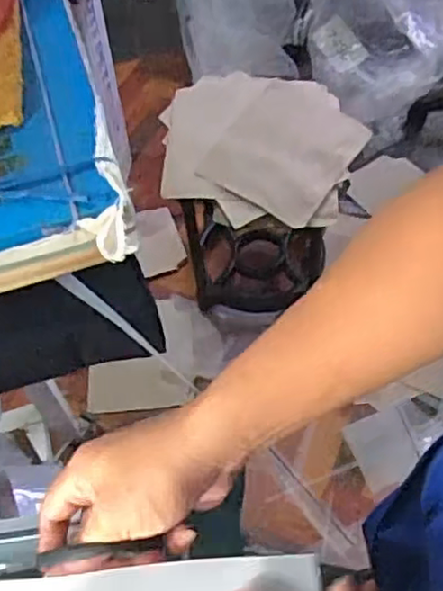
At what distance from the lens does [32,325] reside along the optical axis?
541mm

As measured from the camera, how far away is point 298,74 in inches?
90.84

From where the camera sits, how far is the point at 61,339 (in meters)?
0.55

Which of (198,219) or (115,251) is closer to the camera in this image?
(115,251)

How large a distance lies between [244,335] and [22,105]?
3.776ft

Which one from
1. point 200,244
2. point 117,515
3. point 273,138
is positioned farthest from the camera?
point 200,244

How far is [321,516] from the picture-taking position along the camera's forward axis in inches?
51.74

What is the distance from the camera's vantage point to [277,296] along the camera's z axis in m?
1.60

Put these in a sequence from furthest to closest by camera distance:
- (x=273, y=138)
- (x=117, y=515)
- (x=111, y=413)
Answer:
(x=111, y=413), (x=273, y=138), (x=117, y=515)

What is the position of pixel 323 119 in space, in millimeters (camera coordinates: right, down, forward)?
(198, -340, 1274)

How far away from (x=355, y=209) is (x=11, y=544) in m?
1.52

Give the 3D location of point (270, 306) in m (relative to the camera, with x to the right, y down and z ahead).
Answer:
(0.120, 0.027, 1.593)

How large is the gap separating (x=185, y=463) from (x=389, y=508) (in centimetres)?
26.5

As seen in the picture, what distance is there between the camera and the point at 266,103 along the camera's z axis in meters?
1.28

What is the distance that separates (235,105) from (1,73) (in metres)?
0.81

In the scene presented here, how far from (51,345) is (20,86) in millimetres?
207

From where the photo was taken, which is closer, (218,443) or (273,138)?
(218,443)

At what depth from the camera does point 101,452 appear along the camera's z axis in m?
0.38

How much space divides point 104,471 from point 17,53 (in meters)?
0.34

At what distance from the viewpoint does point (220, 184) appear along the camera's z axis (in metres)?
1.19

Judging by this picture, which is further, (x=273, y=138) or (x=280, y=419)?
(x=273, y=138)

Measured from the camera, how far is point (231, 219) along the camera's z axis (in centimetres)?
117.0

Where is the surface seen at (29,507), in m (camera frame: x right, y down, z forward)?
(-0.293, 0.324, 1.003)
